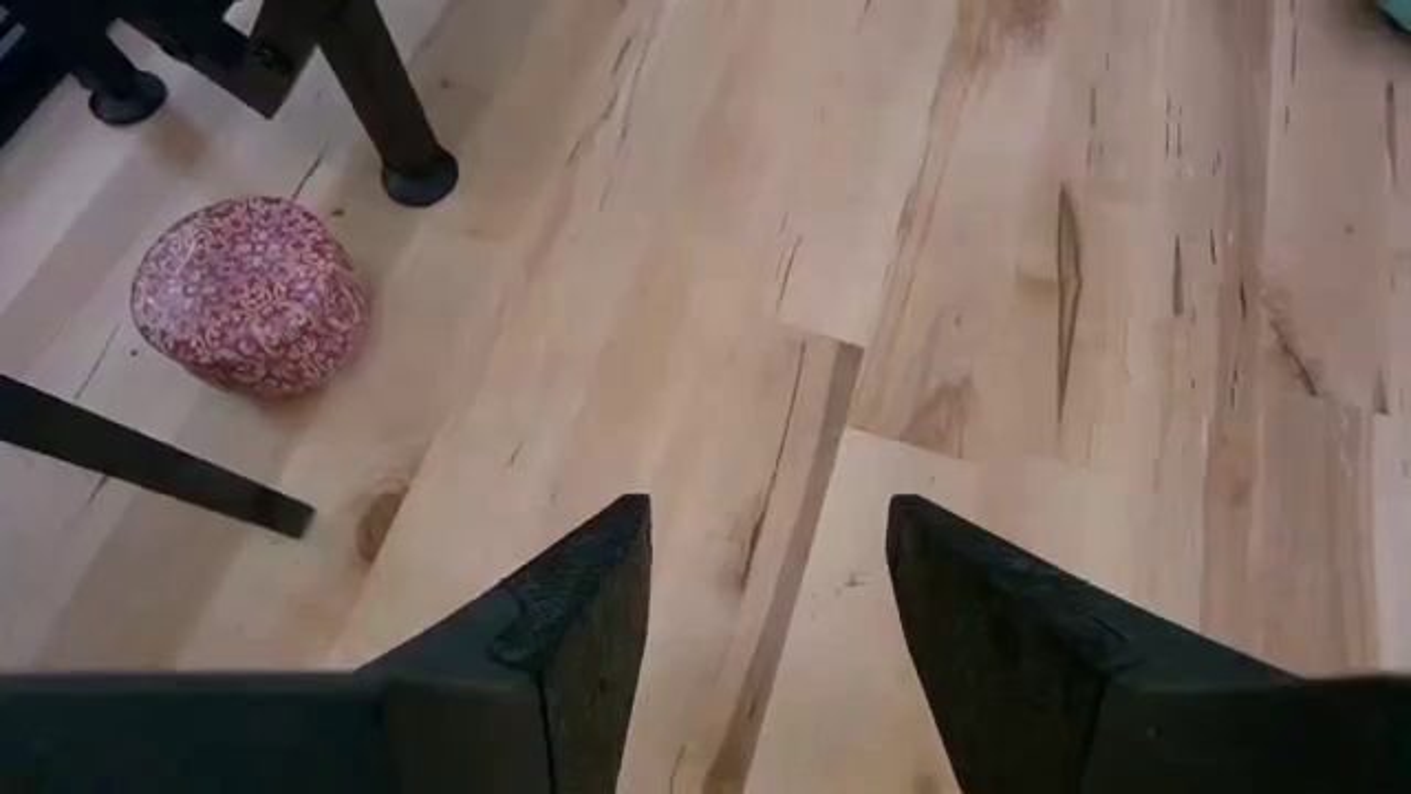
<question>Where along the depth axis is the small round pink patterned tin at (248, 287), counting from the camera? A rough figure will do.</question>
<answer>22 cm.</answer>
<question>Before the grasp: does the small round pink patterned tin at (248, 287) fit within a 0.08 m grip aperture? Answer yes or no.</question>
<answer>Yes.</answer>
